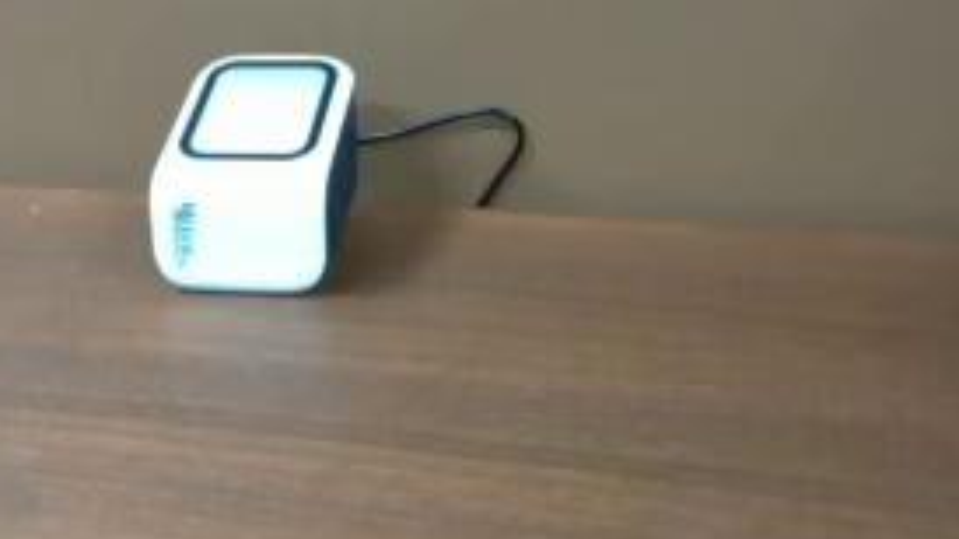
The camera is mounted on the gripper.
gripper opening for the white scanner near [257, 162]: 10.0 centimetres
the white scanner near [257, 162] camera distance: 55.7 centimetres
